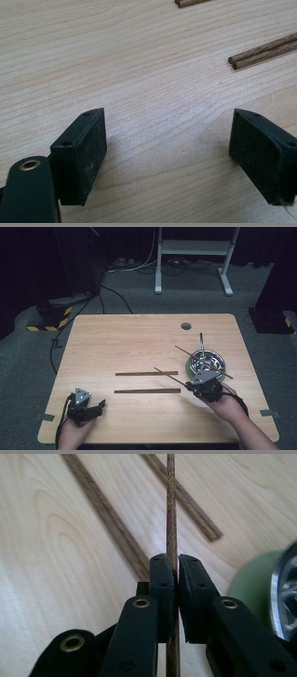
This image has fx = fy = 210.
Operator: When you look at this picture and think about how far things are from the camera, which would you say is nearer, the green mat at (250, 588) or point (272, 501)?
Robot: Looks like the green mat at (250, 588).
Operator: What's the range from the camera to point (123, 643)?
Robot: Its depth is about 5.5 centimeters.
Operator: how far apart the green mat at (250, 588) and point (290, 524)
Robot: roughly 10.4 centimeters
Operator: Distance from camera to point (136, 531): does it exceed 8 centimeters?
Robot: yes
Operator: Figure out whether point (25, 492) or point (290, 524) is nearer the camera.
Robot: It's point (25, 492).
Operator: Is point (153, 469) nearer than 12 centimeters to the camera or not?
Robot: no
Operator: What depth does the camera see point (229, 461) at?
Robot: The camera is 24.2 centimeters from point (229, 461).
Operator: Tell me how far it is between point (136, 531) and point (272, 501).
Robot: 16.3 centimeters
